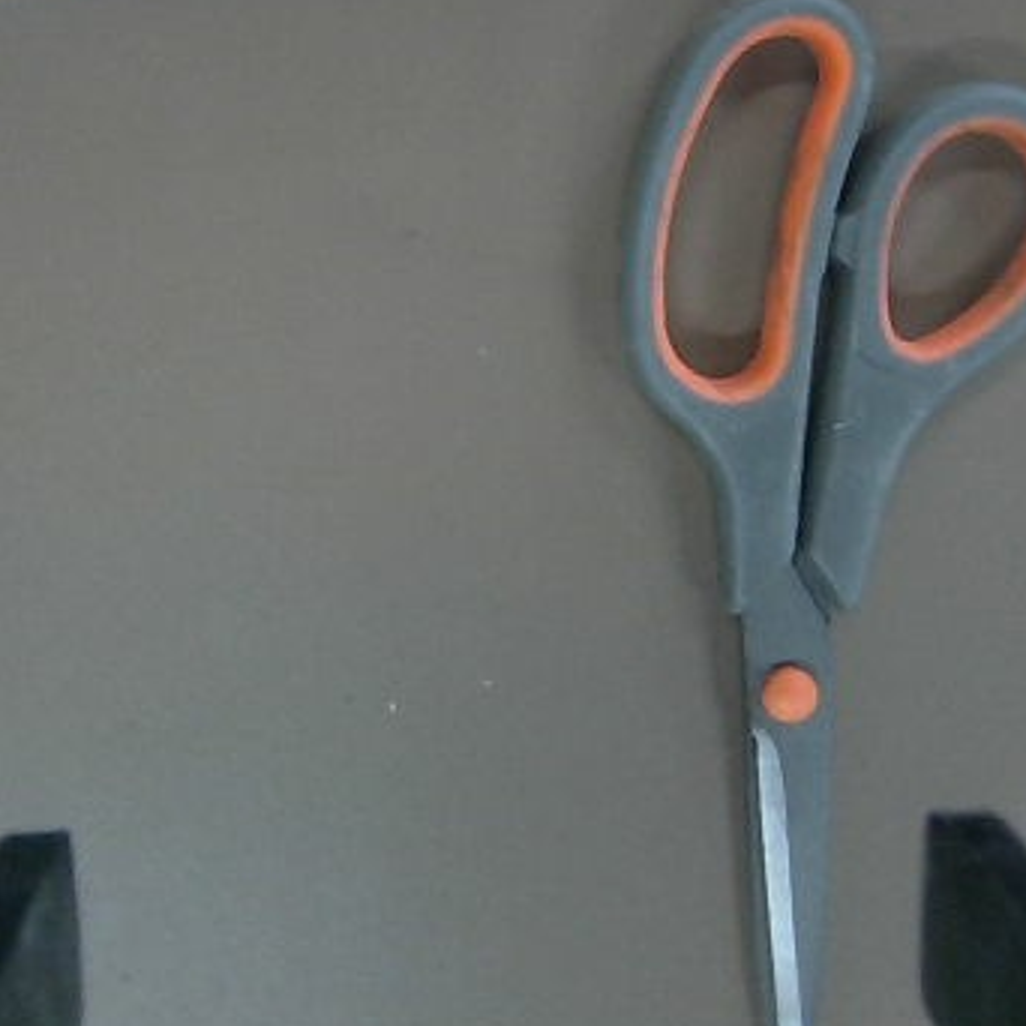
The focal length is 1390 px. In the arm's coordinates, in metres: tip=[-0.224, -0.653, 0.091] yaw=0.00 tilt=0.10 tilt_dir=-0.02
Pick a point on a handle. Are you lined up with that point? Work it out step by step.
Handle: at (745, 418)
Going straight down, the gripper lands at: (410, 628)
Gap right in the picture ≈ 0.057 m
Gap up in the picture ≈ 0.037 m
Picture right, in the arm's axes = (cos(yaw), sin(yaw)) = (cos(0.00), sin(0.00)) = (1.000, 0.000)
Picture up, in the arm's axes = (-sin(yaw), cos(yaw)) = (0.000, 1.000)
Move = gap right * picture right + gap up * picture up = 0.057 * (1.000, 0.000) + 0.037 * (0.000, 1.000) = (0.057, 0.037) m
Target = tip + move = (-0.224, -0.653) + (0.057, 0.037) = (-0.167, -0.616) m
Length of the move = sqrt(0.057^2 + 0.037^2) = 0.068 m
Lined up (within 0.02 m)? 0.068 >= 0.02, so no
